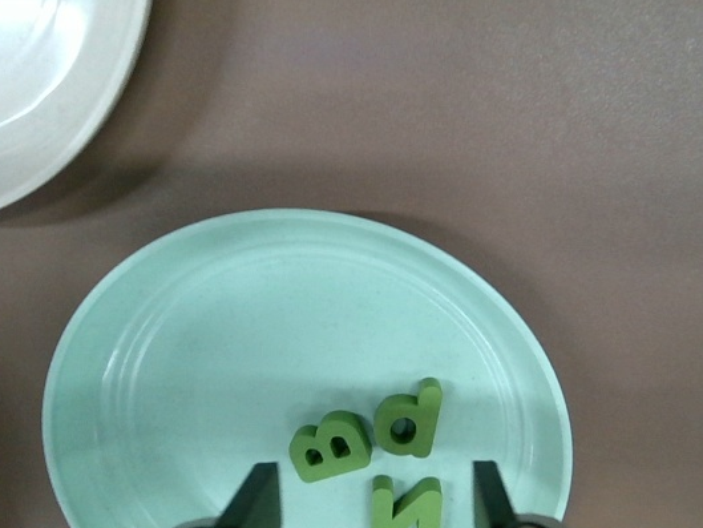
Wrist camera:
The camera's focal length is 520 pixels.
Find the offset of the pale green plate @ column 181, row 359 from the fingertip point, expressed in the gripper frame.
3.1 inches left; 1.1 inches up; 1.8 inches forward
